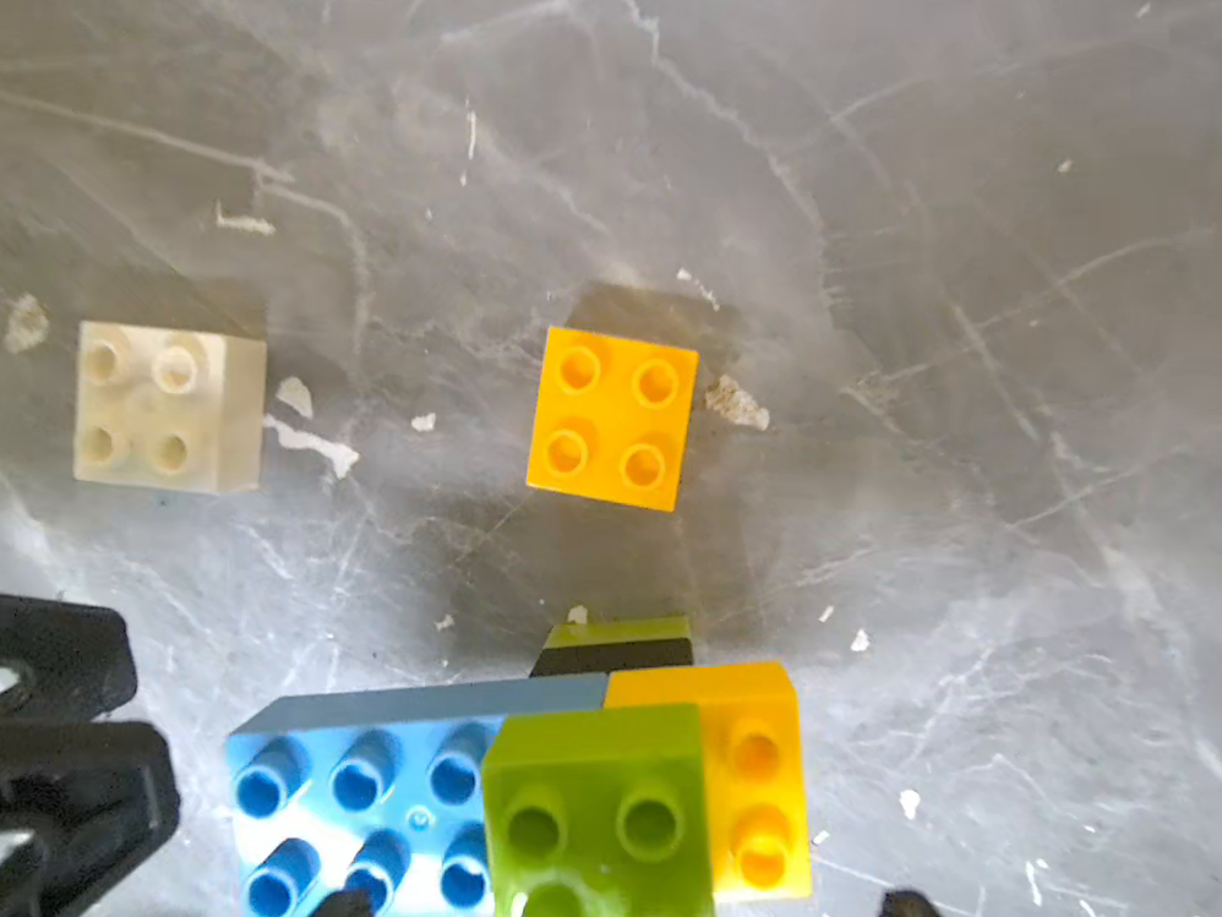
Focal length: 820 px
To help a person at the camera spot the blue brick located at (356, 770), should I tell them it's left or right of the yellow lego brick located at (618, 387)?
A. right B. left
B.
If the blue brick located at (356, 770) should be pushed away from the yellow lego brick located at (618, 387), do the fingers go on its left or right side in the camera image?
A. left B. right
B.
